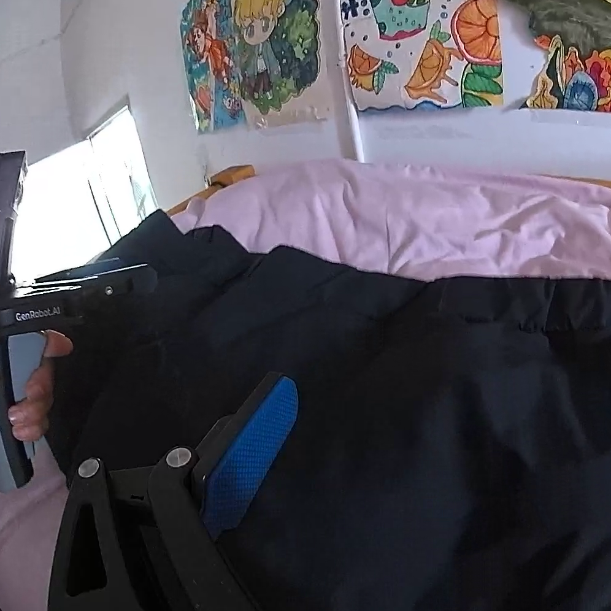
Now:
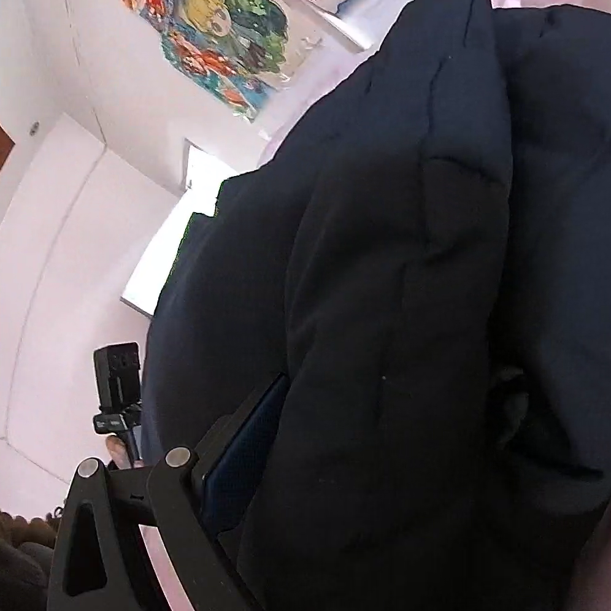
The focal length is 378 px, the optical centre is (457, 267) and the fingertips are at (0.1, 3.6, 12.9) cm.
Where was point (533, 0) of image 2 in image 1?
[570, 248]
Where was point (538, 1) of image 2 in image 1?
[574, 252]
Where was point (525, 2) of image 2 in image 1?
[561, 246]
